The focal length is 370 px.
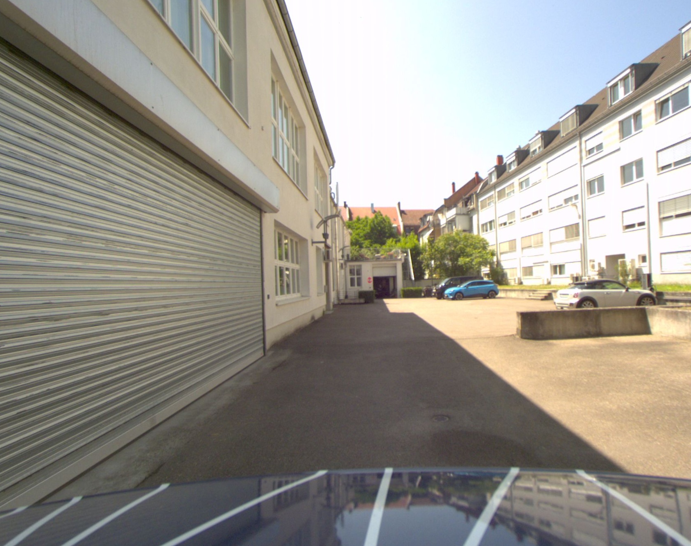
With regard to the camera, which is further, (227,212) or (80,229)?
(227,212)

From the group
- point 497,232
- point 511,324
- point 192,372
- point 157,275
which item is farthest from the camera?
point 497,232

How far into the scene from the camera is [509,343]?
8.41m

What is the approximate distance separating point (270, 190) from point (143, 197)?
150 inches

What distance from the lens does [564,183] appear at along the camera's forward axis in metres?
29.6

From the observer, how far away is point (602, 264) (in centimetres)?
2500

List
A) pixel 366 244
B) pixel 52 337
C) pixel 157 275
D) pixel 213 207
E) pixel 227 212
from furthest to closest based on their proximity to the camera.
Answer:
1. pixel 366 244
2. pixel 227 212
3. pixel 213 207
4. pixel 157 275
5. pixel 52 337

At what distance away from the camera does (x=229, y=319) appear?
21.7 ft

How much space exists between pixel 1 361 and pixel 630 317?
10.5m

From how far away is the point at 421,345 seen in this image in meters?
8.92

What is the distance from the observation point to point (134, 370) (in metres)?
4.09

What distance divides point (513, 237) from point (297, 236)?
109ft

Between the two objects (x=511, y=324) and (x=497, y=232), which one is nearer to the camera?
(x=511, y=324)

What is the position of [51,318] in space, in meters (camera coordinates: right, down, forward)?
(-2.22, 0.35, 3.15)

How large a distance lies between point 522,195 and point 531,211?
2408 mm

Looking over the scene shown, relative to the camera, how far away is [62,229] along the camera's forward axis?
10.9 ft

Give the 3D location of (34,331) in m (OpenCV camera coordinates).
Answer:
(-2.26, 0.44, 3.05)

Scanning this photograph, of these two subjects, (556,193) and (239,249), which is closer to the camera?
(239,249)

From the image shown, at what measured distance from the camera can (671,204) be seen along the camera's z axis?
19.6m

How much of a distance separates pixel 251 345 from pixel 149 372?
11.2 ft

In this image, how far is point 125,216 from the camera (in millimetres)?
4086

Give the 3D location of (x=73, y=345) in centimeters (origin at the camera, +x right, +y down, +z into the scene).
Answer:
(-222, 60, 337)

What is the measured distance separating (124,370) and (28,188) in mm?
1832
